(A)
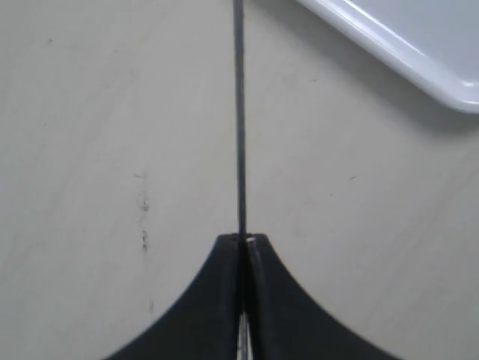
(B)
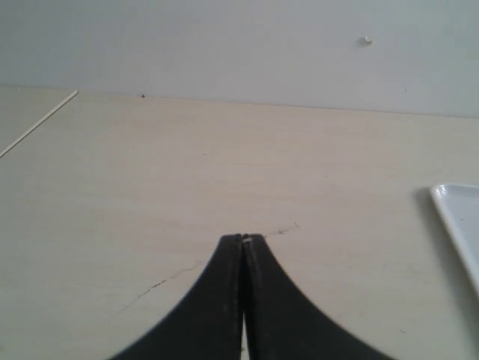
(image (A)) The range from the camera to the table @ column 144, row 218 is 0.265 metres.
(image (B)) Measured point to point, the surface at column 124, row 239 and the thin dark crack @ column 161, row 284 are 0.074 metres apart.
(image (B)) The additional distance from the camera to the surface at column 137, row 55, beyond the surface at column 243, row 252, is 0.570 metres.
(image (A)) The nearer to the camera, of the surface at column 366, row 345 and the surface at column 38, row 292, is the surface at column 366, row 345.
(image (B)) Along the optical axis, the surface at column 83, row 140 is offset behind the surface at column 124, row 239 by 0.176 metres.
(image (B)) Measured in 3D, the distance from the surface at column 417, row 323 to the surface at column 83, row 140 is 0.486 metres.
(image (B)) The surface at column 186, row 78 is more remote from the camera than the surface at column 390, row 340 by 0.394 metres.
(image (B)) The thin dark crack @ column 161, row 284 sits 0.335 metres from the camera.
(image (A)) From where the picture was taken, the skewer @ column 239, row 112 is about 0.241 metres away.
